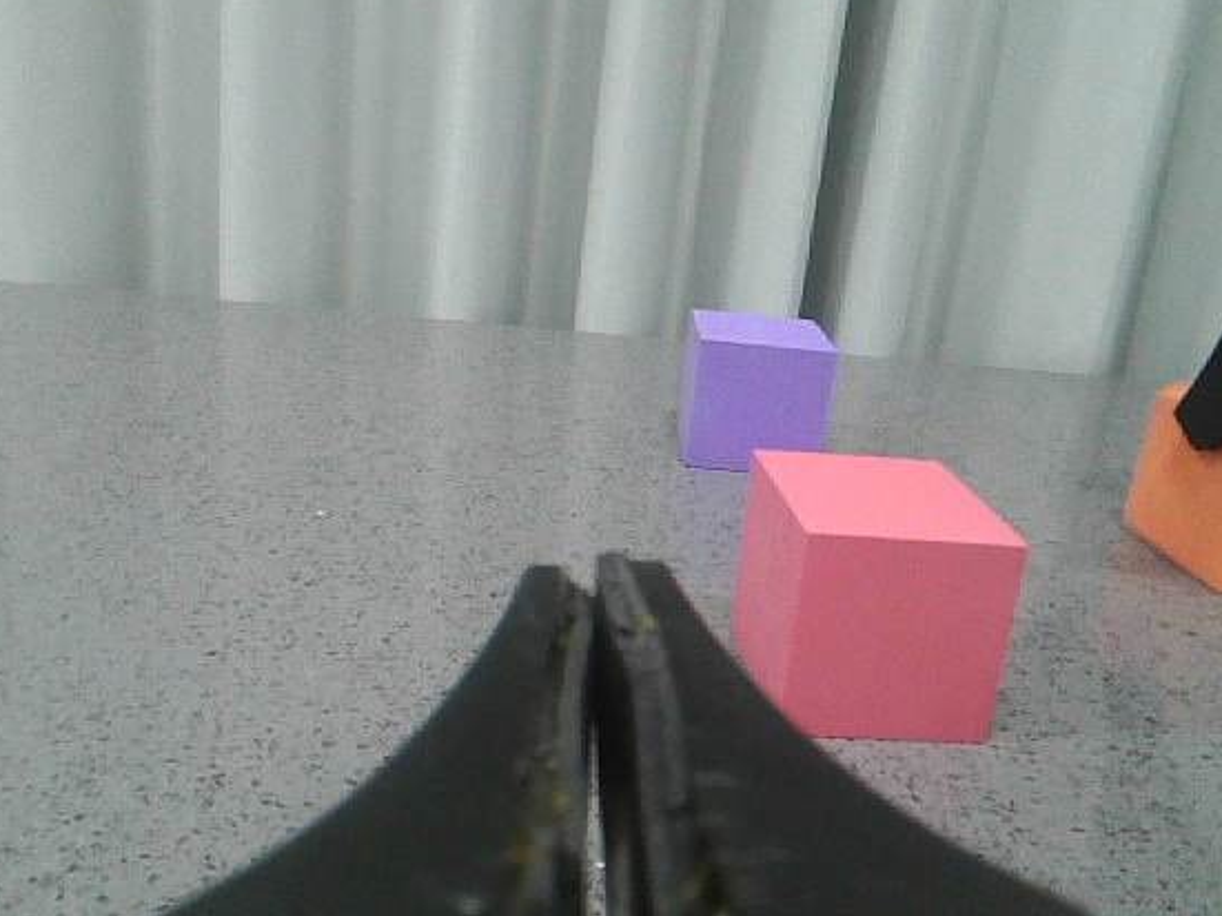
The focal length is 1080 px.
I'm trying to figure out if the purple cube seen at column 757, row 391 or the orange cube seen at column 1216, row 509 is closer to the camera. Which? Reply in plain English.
The nearer one is the orange cube.
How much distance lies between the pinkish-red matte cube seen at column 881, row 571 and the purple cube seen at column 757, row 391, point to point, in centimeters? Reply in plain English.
Estimated: 20.0 cm.
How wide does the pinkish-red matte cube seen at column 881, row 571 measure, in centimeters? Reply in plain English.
8.1 cm
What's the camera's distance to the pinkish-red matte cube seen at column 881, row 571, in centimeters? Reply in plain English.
It's 28.4 cm away.
